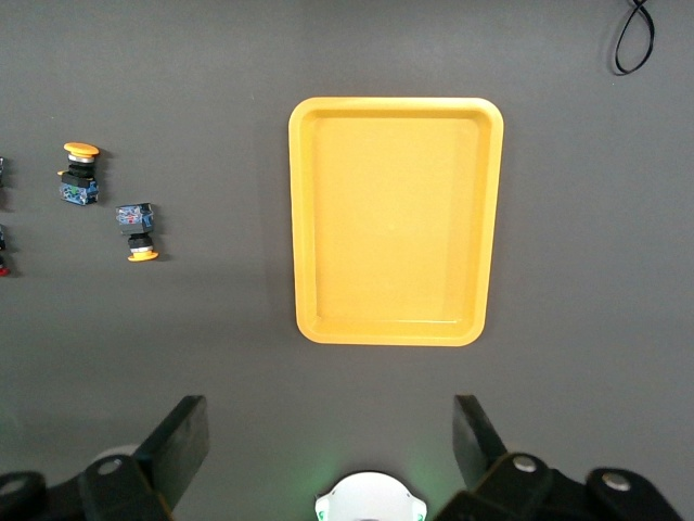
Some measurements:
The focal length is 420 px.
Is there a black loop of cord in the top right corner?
Yes, a black loop of cord is in the top right corner.

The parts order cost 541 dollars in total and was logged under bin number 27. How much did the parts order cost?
541 dollars

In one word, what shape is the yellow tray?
Rectangular

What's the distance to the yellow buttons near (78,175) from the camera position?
56.3 cm

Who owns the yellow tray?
The photo can't show who owns the yellow tray.

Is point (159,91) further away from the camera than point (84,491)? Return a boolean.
True

